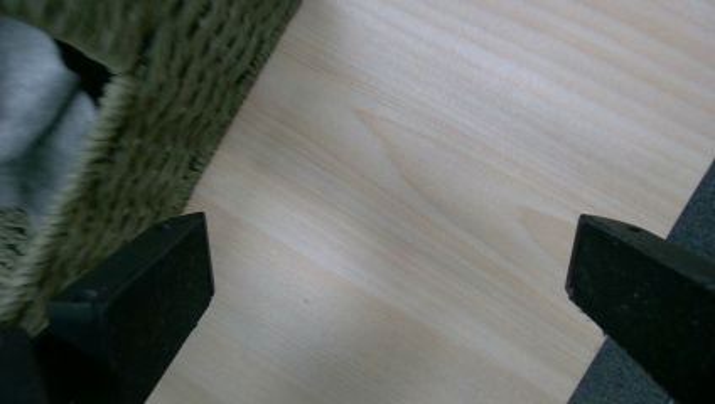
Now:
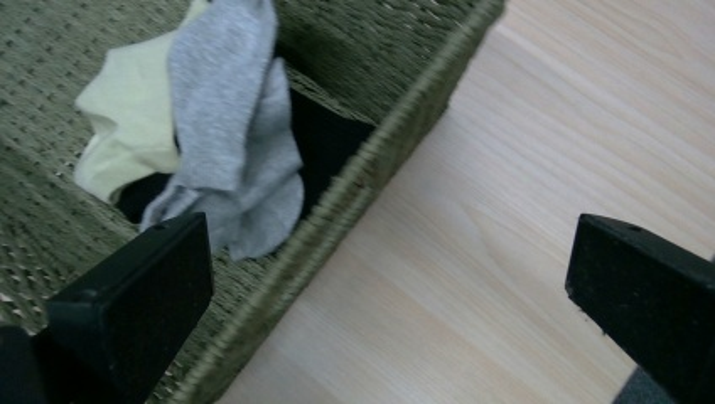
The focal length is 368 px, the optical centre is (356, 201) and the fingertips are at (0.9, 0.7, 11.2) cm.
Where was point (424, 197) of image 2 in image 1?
[300, 110]
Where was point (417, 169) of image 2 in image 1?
[285, 69]
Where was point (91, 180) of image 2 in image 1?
out of view
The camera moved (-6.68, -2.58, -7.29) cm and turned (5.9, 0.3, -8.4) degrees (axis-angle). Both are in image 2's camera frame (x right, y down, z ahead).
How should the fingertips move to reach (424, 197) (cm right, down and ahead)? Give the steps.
Match in image 1: (300, 110)
Lens distortion: small
With the camera's turn undone = (300, 110) rotated by (-5.9, -0.3, 8.4) degrees = (310, 142)
Parallax in x = 310 − 424 = -114 px
Pixels from centre = 310 − 356 = -46 px
Depth = (focal length × move right − pixels from centre × move ahead) / parallax = (368 × (-6.68) − (-46) × (-7.29)) / (-114) = (-2458.24 − 335.34) / (-114) = -2793.58 / (-114) = 24.5 cm
Right of the camera = (x − centre x) × depth / focal length = (424 − 356) × 24.5 / 368 = 4.5 cm
Down from the camera = (y − centre y) × depth / focal length = (197 − 201) × 24.5 / 368 = -0.3 cm
Offset = (right, down, depth) − fingertips = (4.5, -0.3, 24.5) − (0.9, 0.7, 11.2) = (3.6, -1.0, 13.3) cm
Between the fingers? no
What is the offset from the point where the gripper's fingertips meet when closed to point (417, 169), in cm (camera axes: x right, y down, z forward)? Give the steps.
Match in image 1: (285, 69)
Lens distortion: small
With the camera's turn undone = (285, 69) rotated by (-5.9, -0.3, 8.4) degrees = (302, 101)
Parallax in x = 302 − 417 = -115 px
Pixels from centre = 302 − 356 = -54 px
Depth = (focal length × move right − pixels from centre × move ahead) / parallax = (368 × (-6.68) − (-54) × (-7.29)) / (-115) = (-2458.24 − 393.66) / (-115) = -2851.9 / (-115) = 24.8 cm
Right of the camera = (x − centre x) × depth / focal length = (417 − 356) × 24.8 / 368 = 4.1 cm
Down from the camera = (y − centre y) × depth / focal length = (169 − 201) × 24.8 / 368 = -2.2 cm
Offset = (right, down, depth) − fingertips = (4.1, -2.2, 24.8) − (0.9, 0.7, 11.2) = (3.2, -2.9, 13.6) cm
Between the fingers? no
